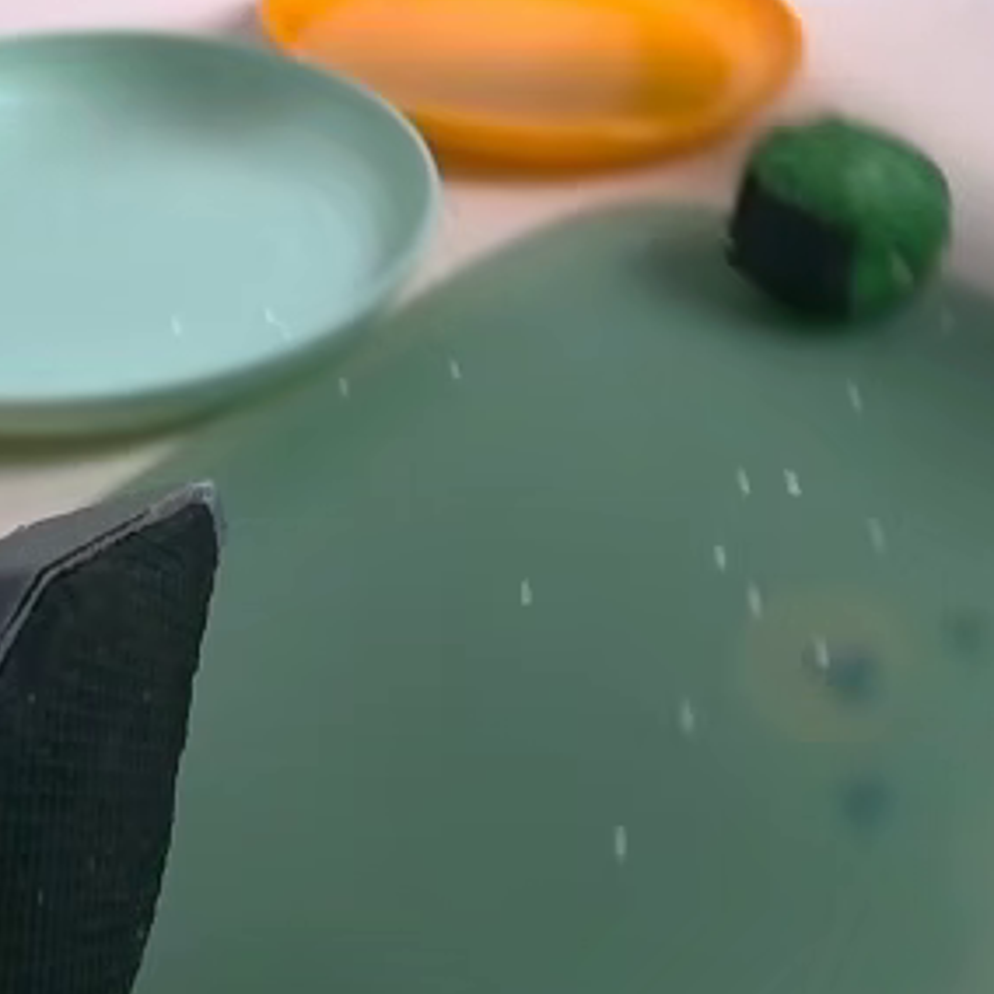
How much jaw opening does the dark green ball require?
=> Somewhere near 56 mm.
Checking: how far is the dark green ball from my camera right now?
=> 347 mm or so.
